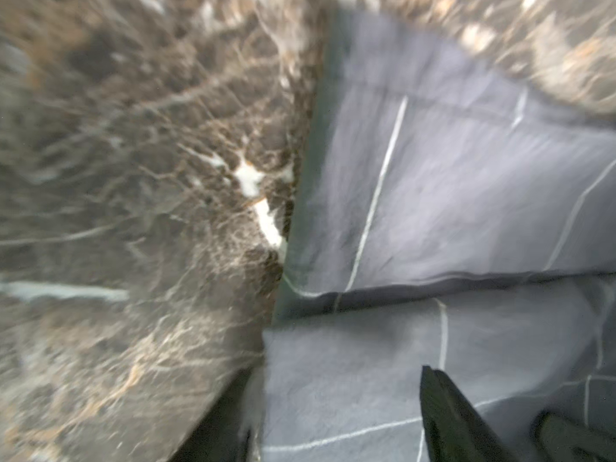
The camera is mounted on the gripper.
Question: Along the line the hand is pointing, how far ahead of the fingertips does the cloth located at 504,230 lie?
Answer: approximately 39mm

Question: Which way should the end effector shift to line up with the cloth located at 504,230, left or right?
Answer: right

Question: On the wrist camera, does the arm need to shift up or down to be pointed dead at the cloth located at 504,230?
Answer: up

